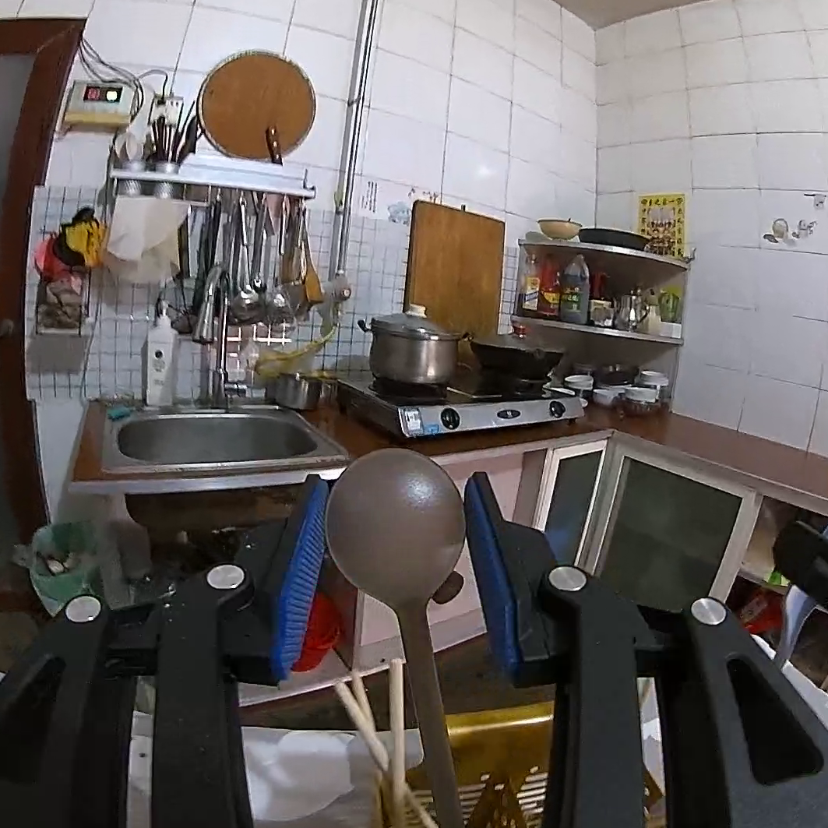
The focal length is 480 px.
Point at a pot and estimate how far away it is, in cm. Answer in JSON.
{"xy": [417, 357], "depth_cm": 124.3}
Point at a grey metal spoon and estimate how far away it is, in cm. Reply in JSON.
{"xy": [396, 520], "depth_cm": 11.2}
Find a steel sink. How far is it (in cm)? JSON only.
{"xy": [214, 438], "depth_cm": 104.1}
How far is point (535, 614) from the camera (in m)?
0.071
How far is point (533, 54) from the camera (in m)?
1.789
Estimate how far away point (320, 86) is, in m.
1.345
